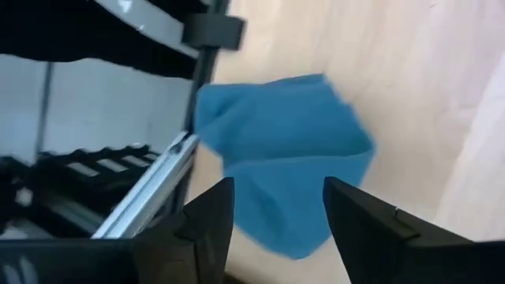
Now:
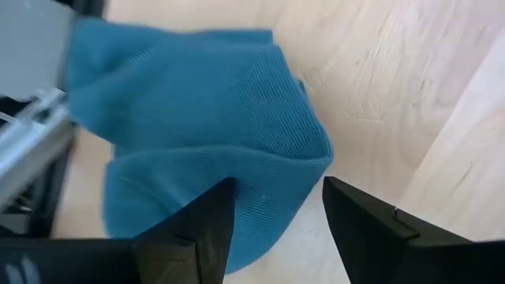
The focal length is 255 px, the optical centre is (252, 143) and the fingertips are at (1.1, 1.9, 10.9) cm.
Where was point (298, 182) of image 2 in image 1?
[353, 171]
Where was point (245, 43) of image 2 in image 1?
[307, 84]
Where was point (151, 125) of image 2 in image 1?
[250, 144]
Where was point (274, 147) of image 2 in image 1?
[334, 149]
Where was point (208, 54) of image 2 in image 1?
[284, 94]
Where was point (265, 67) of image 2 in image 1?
[322, 99]
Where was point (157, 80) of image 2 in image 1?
[252, 116]
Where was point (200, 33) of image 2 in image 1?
[275, 82]
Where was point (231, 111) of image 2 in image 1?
[303, 128]
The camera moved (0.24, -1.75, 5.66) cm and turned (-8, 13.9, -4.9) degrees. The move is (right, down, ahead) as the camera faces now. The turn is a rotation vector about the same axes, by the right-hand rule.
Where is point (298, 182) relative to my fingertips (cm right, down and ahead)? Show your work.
In image 1: (353, 171)
Lens distortion: small
Corrected for the turn = (353, 171) rotated by (8, -13.9, 4.9) degrees = (285, 140)
Parallax in y = 140 − 182 = -42 px
Pixels from centre = 140 − 143 = -3 px
Depth = (focal length × move down − pixels from centre × move ahead) / parallax = (255 × (-1.75) − (-3) × 5.66) / (-42) = (-446.25 − (-16.98)) / (-42) = -429.27 / (-42) = 10.2 cm
Right of the camera = (x − centre x) × depth / focal length = (298 − 252) × 10.2 / 255 = 1.8 cm
Down from the camera = (y − centre y) × depth / focal length = (182 − 143) × 10.2 / 255 = 1.6 cm
Offset = (right, down, depth) − fingertips = (1.8, 1.6, 10.2) − (1.1, 1.9, 10.9) = (0.7, -0.3, -0.7) cm
Between the fingers? yes
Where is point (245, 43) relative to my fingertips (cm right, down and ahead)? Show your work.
In image 1: (307, 84)
Lens distortion: small
Corrected for the turn = (307, 84) rotated by (8, -13.9, 4.9) degrees = (252, 49)
Parallax in x = 252 − 245 = 7 px, too small to triangulate
Estimated depth ≈ 11.5 cm
Right of the camera = (x − centre x) × depth / focal length = (245 − 252) × 11.5 / 255 = -0.3 cm
Down from the camera = (y − centre y) × depth / focal length = (43 − 143) × 11.5 / 255 = -4.5 cm
Offset = (right, down, depth) − fingertips = (-0.3, -4.5, 11.5) − (1.1, 1.9, 10.9) = (-1.4, -6.4, 0.6) cm
Between the fingers? no
